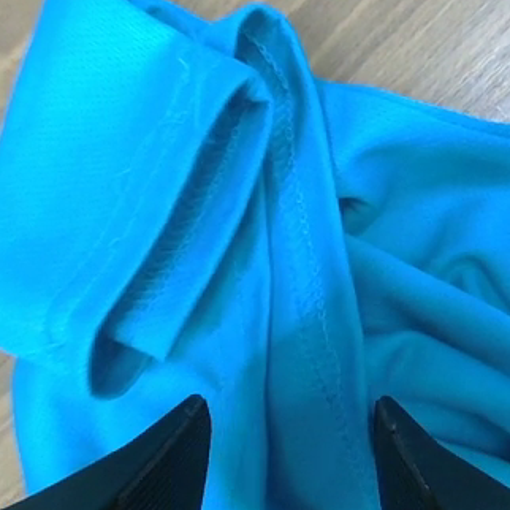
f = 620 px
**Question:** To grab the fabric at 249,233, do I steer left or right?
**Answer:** For the fabric at 249,233, it's left.

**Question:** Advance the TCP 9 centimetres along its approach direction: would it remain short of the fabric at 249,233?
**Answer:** no

